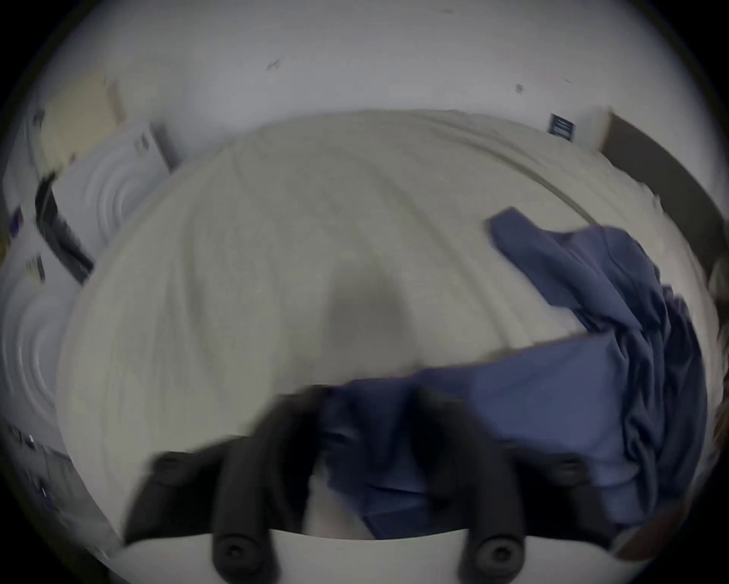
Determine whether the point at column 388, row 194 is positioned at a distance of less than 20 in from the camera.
Yes.
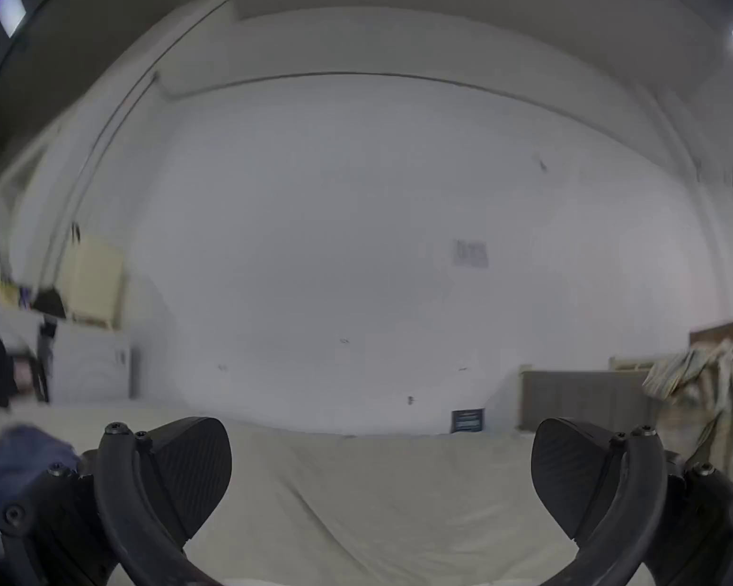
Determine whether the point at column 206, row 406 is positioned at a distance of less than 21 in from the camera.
No.
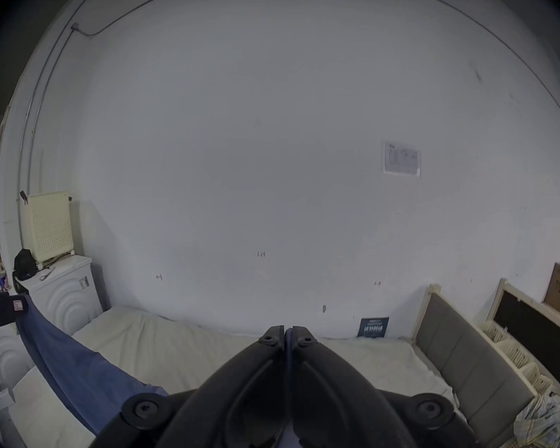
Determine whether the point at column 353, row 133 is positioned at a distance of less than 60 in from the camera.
Yes.
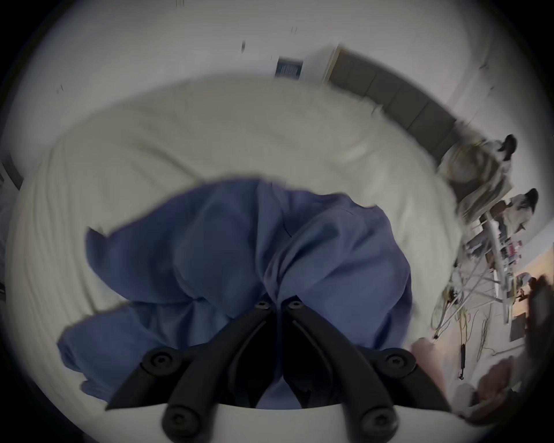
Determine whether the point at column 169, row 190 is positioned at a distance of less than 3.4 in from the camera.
No.
